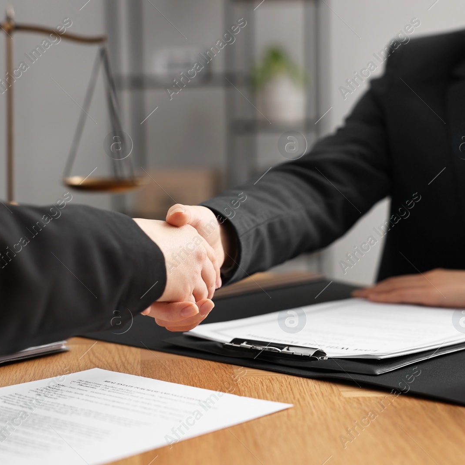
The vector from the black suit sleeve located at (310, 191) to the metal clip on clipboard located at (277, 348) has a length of 380mm.
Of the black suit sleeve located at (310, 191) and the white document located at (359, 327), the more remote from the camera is the black suit sleeve.
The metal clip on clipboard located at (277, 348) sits 864mm from the camera.
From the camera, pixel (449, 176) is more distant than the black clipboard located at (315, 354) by 437mm.
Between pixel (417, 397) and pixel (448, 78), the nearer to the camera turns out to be pixel (417, 397).
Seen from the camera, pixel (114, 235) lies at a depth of 747mm.
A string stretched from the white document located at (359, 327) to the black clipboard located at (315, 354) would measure 121mm.
